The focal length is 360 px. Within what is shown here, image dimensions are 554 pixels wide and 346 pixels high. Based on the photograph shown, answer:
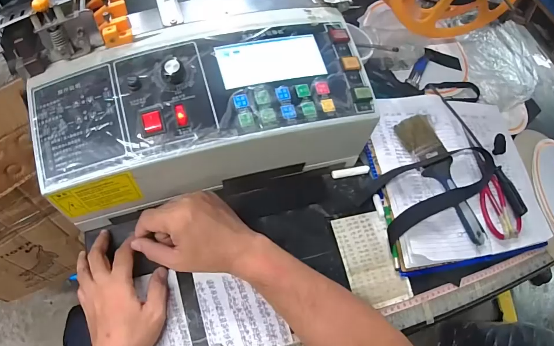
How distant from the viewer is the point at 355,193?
50.7 cm

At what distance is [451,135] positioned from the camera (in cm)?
54.8

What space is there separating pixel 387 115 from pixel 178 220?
379 millimetres

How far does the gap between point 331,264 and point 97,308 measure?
0.295m

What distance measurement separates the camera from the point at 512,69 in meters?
0.737

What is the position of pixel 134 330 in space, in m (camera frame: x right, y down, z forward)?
(-0.151, 0.167, 0.335)

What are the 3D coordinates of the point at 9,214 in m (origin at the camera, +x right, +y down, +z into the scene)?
(-0.434, 0.049, 0.466)

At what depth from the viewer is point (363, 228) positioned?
0.484 meters

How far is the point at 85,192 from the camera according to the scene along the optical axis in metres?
0.362

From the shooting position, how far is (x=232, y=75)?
1.289 ft

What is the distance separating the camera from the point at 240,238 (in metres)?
0.397

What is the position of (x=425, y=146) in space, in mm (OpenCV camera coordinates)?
(231, -50, 528)

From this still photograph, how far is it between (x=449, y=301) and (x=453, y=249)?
73mm

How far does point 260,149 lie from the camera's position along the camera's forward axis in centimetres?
44.9

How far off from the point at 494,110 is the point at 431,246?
366mm

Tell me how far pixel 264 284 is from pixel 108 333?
0.593 ft

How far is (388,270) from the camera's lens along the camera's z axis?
454mm
